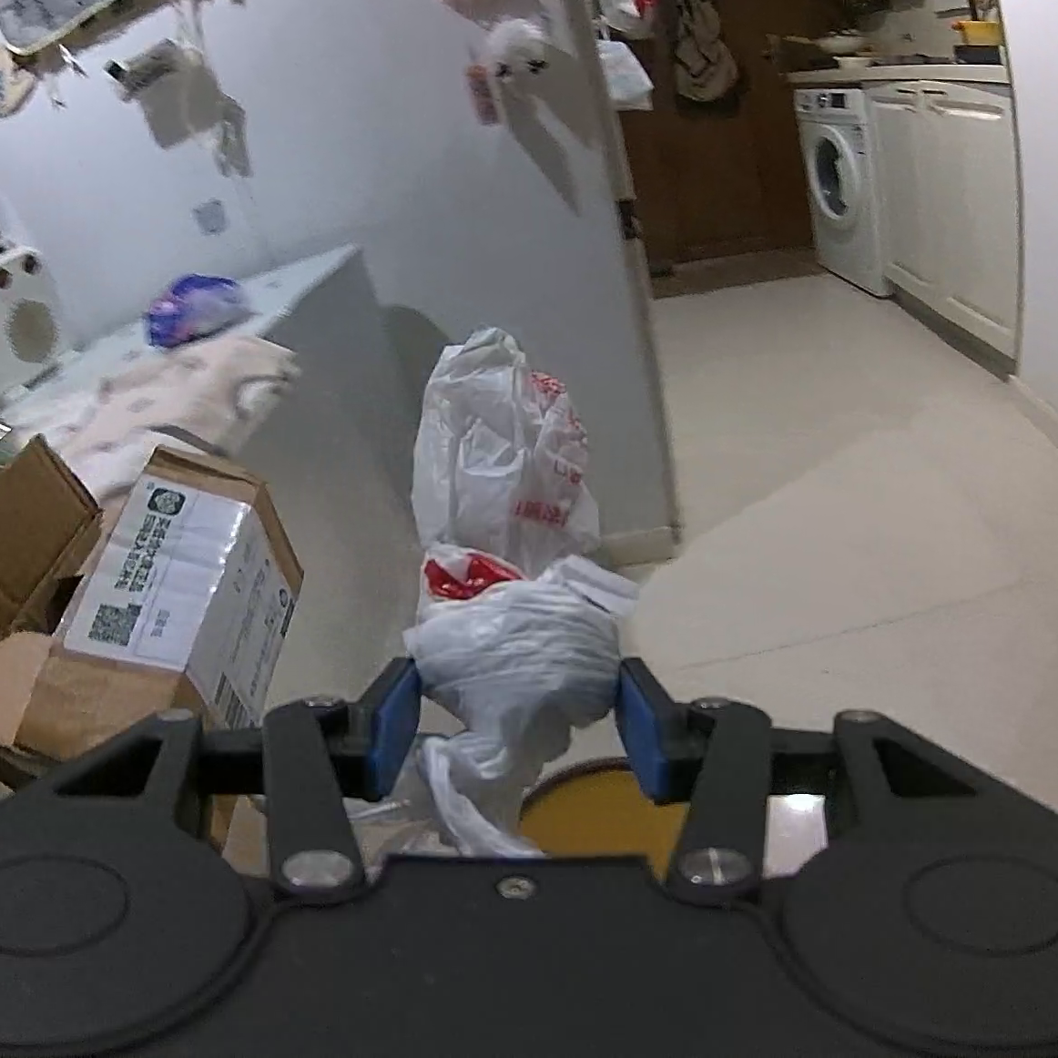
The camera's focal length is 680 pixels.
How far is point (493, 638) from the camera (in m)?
0.133
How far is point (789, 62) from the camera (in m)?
2.430
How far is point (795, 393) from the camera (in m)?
1.839
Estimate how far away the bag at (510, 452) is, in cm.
16.8
